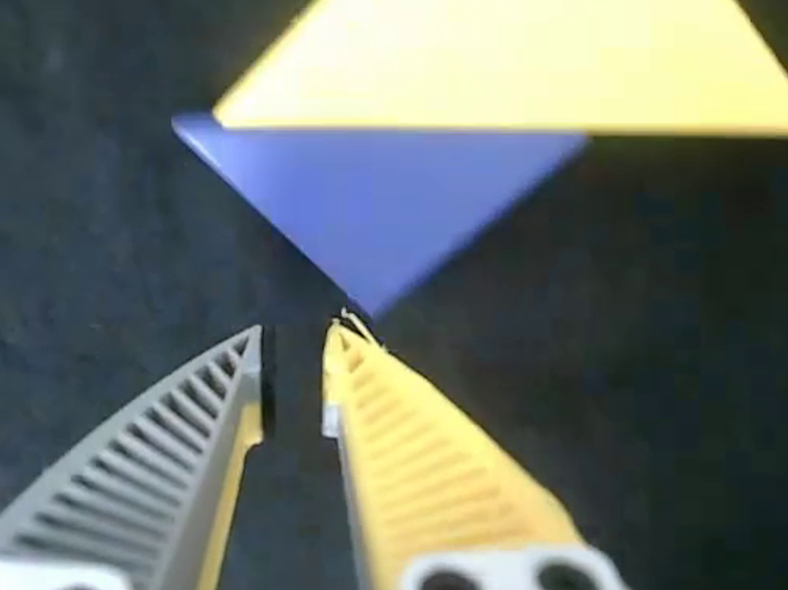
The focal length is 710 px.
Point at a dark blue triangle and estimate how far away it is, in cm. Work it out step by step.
Position in the image: (378, 200)
Endpoints: (369, 312), (379, 131)
Apparent size = √((379 - 369)² + (312 - 131)²) = 181 px
Actual size ≈ 3.5 cm
Distance from the camera = focal length · actual size / apparent size = 710 · 3.5 / 181 = 13.7 cm
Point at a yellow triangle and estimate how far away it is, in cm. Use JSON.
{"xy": [527, 13], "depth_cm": 11.6}
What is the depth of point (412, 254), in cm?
13.3
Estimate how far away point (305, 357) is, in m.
0.146
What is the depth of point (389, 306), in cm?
14.0
